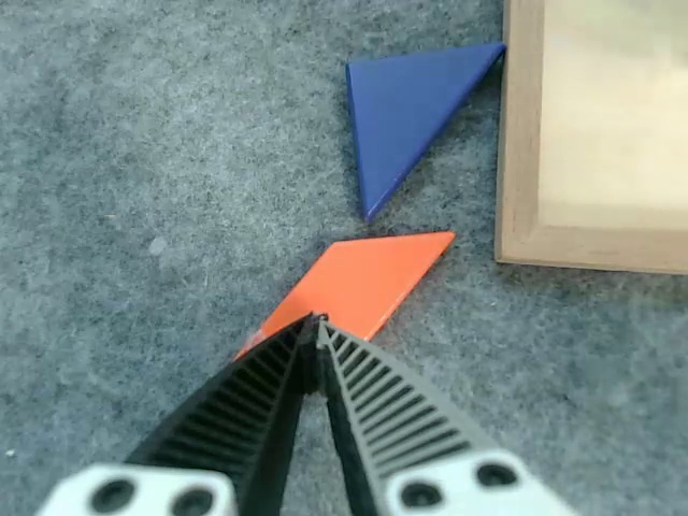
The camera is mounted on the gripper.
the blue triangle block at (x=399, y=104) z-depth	13.9 cm
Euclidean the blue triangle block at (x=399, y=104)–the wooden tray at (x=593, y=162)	5.7 cm
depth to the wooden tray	13.7 cm
